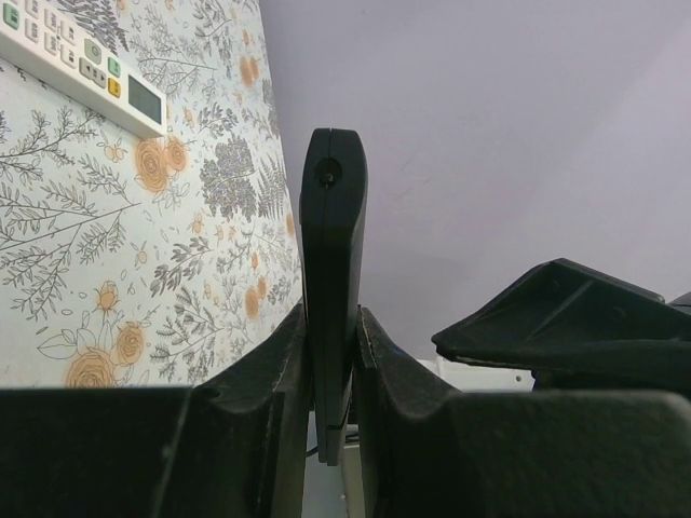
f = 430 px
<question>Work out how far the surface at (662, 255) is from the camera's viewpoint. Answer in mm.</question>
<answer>The camera is 694 millimeters from the surface at (662, 255).</answer>
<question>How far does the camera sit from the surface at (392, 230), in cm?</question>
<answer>74.8 centimeters or so.</answer>
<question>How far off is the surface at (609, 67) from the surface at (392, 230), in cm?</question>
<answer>roughly 41.1 centimeters</answer>
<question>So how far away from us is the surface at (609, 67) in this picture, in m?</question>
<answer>Looks like 0.633 meters.</answer>
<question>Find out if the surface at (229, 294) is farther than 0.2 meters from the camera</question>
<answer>yes</answer>
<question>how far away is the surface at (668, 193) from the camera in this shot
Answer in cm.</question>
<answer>I'd estimate 66.8 centimeters.</answer>
